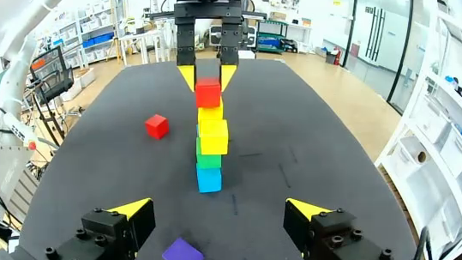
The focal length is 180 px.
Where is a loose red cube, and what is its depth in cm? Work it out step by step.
Location: (156, 127)
Edge pixels: (153, 115), (162, 138)
Size in the image = √((162 - 153)² + (138 - 115)²) = 25 px
Real size ≈ 4.6 cm
Depth = focal length × real size / size in the image = 180 × 4.6 / 25 = 33.1 cm
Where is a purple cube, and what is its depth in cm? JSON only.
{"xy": [183, 256], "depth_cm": 14.8}
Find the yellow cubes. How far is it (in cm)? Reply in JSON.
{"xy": [213, 132], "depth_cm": 19.9}
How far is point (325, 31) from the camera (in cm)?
376.1
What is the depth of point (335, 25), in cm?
337.2
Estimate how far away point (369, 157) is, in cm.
28.9
